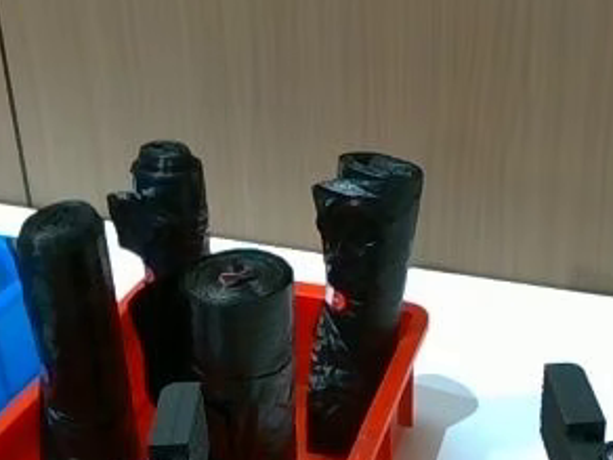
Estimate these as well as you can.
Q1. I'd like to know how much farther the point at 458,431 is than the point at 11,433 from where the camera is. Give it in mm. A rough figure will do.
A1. 85 millimetres, approximately.

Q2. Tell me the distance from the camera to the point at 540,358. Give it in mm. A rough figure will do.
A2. Its depth is about 555 millimetres.

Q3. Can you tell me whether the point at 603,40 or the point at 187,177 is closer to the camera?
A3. The nearer one is the point at 187,177.

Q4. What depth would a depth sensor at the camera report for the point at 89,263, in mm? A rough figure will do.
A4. 380 millimetres.

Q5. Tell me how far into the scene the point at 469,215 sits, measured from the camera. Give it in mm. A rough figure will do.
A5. Its depth is about 629 millimetres.

